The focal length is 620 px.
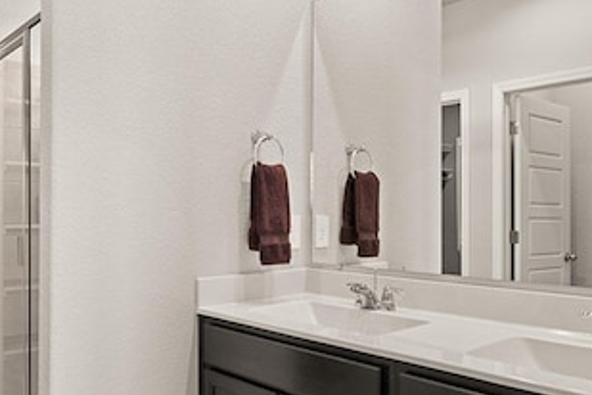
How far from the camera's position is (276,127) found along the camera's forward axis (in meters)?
2.41

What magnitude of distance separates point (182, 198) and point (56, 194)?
453mm

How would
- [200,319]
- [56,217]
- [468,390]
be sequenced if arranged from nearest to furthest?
[468,390] → [56,217] → [200,319]

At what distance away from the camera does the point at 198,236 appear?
83.9 inches

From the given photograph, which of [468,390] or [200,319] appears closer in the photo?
[468,390]

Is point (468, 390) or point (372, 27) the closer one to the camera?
point (468, 390)

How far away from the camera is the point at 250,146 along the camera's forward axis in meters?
2.31

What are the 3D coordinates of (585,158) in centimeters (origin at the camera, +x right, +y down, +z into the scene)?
(81, -11, 185)

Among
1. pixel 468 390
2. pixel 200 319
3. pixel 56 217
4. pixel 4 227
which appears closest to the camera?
pixel 468 390

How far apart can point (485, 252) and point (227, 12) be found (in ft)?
3.98

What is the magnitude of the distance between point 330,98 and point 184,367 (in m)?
1.16

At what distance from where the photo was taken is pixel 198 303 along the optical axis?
2122 mm

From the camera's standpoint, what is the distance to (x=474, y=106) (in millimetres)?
2071

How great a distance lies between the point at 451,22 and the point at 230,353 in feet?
4.28

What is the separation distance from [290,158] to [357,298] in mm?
608

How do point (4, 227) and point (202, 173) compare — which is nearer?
point (202, 173)

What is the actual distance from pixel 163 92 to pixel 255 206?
1.69 feet

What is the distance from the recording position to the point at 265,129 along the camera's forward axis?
2360 millimetres

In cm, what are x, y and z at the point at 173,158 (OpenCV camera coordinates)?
(-42, -13, 206)

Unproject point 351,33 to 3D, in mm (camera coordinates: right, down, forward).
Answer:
(202, -622, 2400)

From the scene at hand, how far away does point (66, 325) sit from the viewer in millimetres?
1786

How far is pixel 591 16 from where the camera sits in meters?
1.83

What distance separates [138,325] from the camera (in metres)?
1.95
